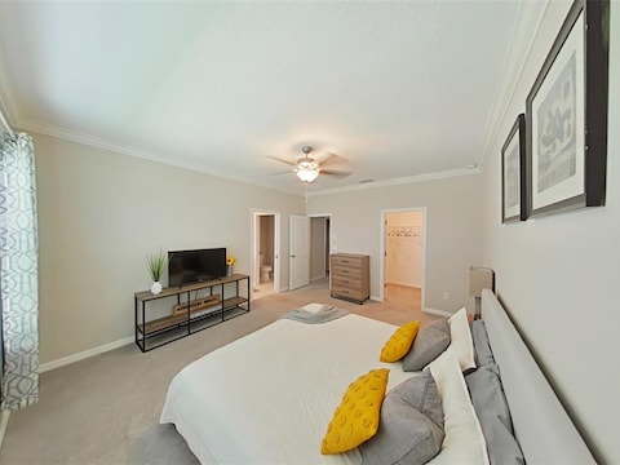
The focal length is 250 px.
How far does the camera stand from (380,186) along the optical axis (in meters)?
4.97

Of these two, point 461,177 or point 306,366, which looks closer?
point 306,366

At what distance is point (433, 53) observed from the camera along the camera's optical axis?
1462 millimetres

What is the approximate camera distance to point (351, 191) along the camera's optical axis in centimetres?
537

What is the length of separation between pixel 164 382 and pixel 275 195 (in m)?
3.77

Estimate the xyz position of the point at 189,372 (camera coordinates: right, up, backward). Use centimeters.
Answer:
(-81, -94, -168)

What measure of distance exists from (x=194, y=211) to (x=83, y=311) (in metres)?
1.77

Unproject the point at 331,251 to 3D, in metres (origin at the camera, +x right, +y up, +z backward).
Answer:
(0.47, -0.42, -5.72)

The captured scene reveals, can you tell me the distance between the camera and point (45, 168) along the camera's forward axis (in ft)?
8.30

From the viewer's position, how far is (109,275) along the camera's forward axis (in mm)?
2979

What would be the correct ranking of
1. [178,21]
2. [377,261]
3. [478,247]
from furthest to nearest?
1. [377,261]
2. [478,247]
3. [178,21]

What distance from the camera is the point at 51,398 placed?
2098mm

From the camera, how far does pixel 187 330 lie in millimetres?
3438

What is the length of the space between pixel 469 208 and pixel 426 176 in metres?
0.86

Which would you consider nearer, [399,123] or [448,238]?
[399,123]

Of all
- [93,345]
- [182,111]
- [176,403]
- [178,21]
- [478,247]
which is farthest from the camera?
[478,247]

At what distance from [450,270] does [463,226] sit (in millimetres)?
755

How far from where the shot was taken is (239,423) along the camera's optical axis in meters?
1.29

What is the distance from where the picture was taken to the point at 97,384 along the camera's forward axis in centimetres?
231

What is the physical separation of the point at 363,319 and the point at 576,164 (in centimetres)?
223

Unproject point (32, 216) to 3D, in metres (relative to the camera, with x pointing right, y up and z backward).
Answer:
(-2.21, 0.13, -1.99)

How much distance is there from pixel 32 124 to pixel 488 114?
418cm
